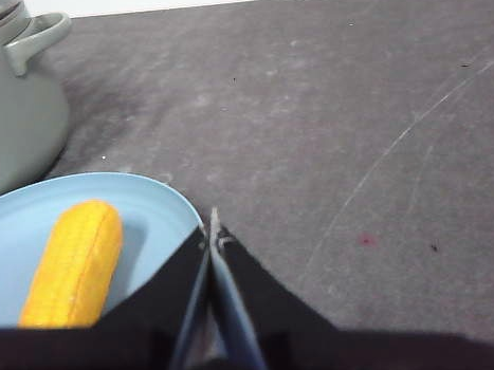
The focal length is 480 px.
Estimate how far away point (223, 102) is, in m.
0.485
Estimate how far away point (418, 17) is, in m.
0.589
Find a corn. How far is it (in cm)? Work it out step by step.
Position in the image: (72, 277)
Opposite edges: (41, 257), (110, 280)
Apparent size = sqrt((110 - 41)**2 + (280 - 257)**2) = 73 px
Real size ~ 4.0 cm
Depth = focal length * real size / apparent size = 480 * 4.0 / 73 = 26.3 cm
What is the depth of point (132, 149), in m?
0.433
